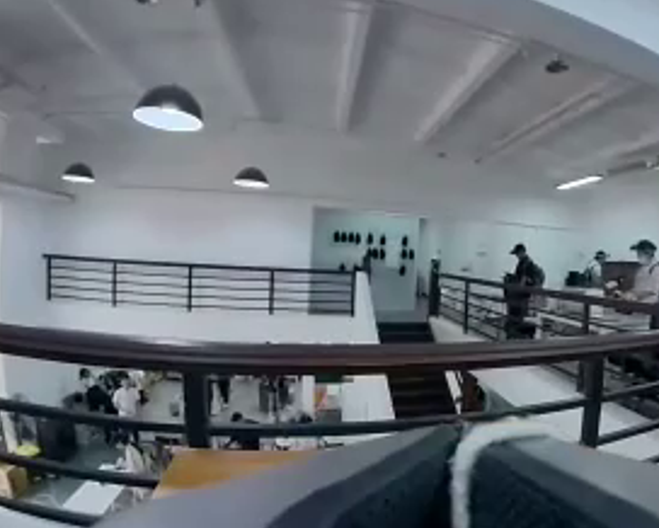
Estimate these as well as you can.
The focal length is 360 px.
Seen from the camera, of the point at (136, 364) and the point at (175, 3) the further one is the point at (175, 3).
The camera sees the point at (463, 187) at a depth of six hundred forty-nine centimetres.
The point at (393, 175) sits six hundred forty-seven centimetres from the camera.
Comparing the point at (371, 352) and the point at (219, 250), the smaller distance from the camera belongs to the point at (371, 352).
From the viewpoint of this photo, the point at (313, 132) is six hundred thirty-six centimetres away.
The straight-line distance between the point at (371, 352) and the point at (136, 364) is sixty-three centimetres.
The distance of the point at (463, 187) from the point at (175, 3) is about five hundred thirty-six centimetres.
